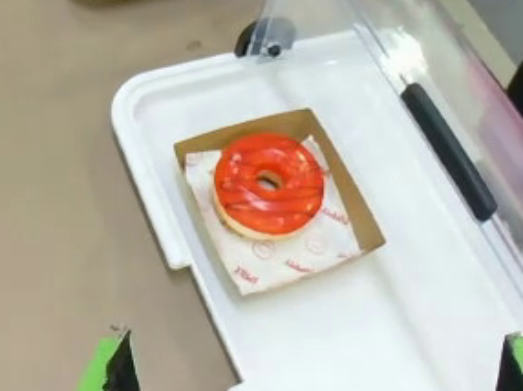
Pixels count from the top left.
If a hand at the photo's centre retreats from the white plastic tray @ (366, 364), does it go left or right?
left
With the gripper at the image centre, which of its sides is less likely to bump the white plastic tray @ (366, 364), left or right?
left
